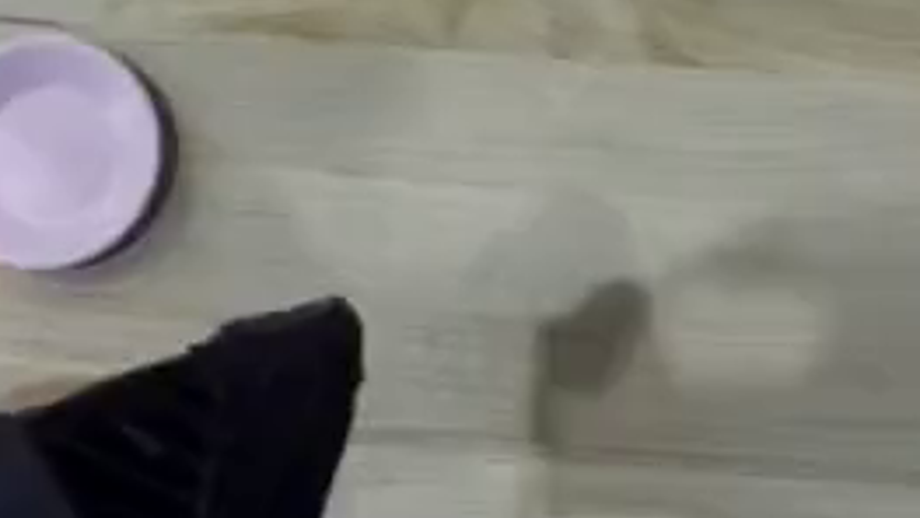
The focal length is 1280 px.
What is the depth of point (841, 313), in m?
0.432
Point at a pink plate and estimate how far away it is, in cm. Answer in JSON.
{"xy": [47, 131], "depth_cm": 43.5}
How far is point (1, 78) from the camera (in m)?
0.433
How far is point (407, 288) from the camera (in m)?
0.435
